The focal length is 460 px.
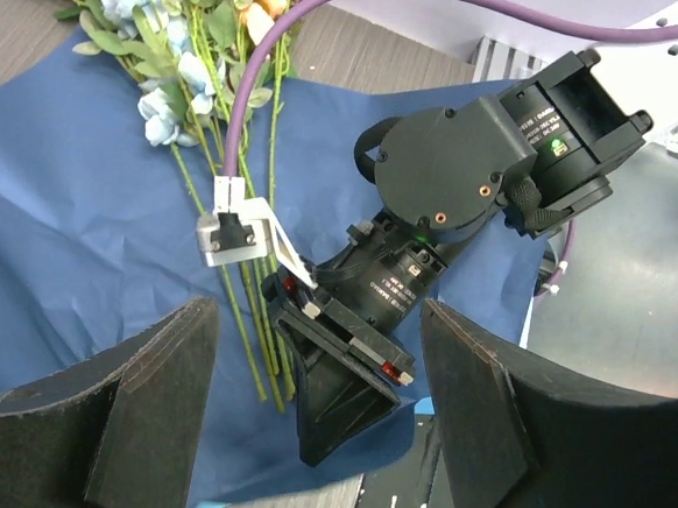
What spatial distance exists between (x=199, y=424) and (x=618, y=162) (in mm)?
251

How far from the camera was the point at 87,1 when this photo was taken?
0.468m

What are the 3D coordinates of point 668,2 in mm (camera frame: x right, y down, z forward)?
(381, -290, 532)

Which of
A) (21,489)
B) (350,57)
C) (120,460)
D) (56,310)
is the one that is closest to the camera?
(21,489)

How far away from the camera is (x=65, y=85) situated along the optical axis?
45.6cm

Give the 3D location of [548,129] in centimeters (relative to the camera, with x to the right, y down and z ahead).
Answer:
(11.4, -6.8, 25.0)

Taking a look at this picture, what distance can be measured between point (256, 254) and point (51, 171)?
0.288 meters

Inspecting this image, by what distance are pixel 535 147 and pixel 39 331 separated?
38.7 cm

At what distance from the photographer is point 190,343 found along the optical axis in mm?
118

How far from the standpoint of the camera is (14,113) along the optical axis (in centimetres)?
41.5

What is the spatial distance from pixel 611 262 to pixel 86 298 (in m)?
0.559

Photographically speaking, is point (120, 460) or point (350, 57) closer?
point (120, 460)

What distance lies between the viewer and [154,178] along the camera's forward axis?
0.449 metres

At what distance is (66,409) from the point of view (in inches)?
2.45

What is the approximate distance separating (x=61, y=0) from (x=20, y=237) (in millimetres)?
307

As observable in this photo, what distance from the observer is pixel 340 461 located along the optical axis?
13.10 inches

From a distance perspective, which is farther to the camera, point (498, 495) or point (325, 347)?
point (325, 347)

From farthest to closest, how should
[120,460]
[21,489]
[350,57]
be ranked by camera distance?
[350,57], [120,460], [21,489]

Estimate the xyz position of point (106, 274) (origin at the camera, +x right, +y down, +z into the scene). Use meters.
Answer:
(-0.211, 0.019, 0.408)

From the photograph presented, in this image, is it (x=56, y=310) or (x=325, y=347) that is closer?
(x=325, y=347)

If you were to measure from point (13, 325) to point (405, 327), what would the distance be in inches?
12.71

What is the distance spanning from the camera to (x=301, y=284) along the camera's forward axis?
264 millimetres

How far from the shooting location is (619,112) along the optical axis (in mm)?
240
